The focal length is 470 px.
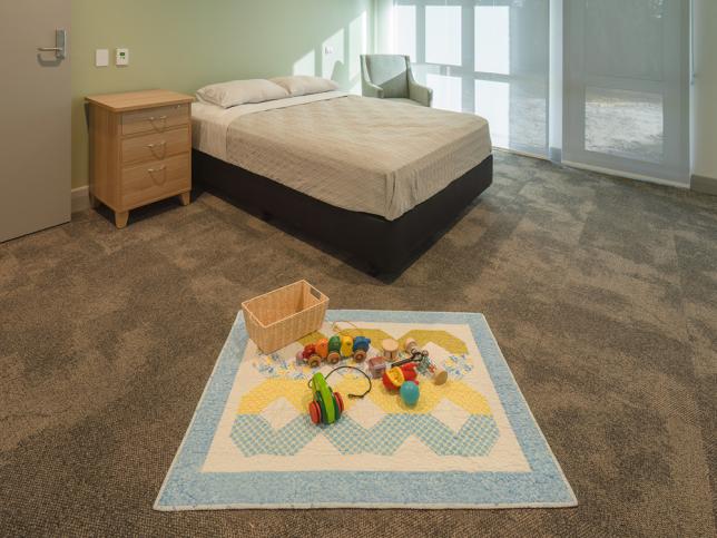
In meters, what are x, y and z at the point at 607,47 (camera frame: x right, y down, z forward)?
(2.17, -1.93, 4.08)

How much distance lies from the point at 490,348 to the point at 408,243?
788 mm

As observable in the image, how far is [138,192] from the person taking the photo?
3.10 meters

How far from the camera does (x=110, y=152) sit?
300cm

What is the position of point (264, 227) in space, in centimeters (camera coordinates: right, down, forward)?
(-63, -28, 316)

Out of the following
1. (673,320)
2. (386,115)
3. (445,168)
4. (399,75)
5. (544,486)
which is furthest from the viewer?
(399,75)

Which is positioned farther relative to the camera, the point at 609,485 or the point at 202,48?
the point at 202,48

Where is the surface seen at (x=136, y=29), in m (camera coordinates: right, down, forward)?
(-1.56, -1.68, 3.29)

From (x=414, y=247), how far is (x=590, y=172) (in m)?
2.63

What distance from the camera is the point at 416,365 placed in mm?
1889

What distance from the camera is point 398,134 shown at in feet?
9.56

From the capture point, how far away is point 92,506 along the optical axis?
4.35 feet

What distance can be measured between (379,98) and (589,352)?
3373 mm

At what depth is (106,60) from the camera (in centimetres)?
319

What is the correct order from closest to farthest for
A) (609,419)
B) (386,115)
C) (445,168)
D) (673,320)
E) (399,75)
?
(609,419), (673,320), (445,168), (386,115), (399,75)

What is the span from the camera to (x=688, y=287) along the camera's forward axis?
2.51 metres

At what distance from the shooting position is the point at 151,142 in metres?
3.08

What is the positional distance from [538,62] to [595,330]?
332 centimetres

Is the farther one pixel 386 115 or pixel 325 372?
pixel 386 115

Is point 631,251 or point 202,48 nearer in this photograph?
point 631,251

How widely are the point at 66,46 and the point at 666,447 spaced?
3.54 meters

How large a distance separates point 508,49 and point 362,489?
4.61 metres

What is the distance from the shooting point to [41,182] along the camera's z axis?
292cm
